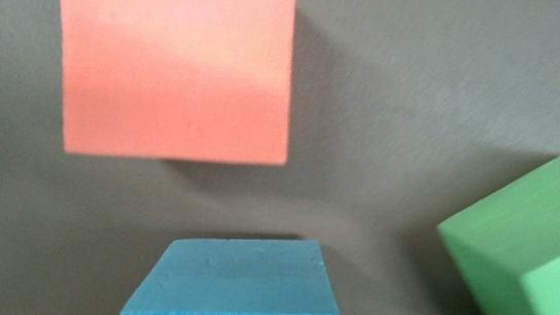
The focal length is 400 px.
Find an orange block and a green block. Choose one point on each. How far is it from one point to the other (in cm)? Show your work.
Orange block: pixel (178, 46), depth ≈ 10.3 cm
Green block: pixel (531, 261), depth ≈ 11.4 cm
Gap in the image plane ≈ 11.5 cm
Depth gap = 11.4 - 10.3 = 1.1 cm
Distance = √(gap in the image plane² + depth gap²) = √(11.5² + 1.1²) = 11.6 cm
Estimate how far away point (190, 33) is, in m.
0.102
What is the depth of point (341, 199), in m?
0.167
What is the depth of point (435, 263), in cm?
17.1
